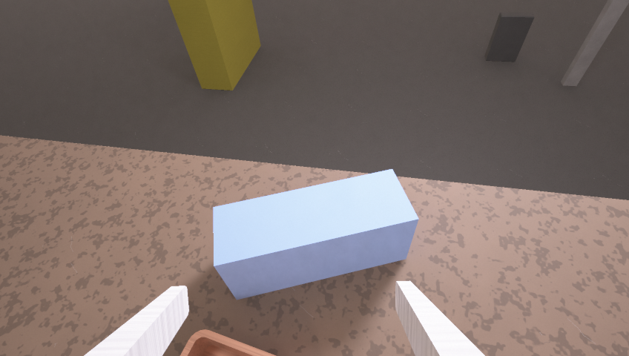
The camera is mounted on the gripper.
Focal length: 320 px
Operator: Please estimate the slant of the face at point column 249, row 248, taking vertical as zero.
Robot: 90 deg
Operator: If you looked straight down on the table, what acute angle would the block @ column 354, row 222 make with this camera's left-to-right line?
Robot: 12 deg
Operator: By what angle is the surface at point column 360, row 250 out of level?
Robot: 90 deg
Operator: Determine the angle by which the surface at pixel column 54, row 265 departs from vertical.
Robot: 90 deg
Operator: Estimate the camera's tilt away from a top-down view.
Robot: 41 deg
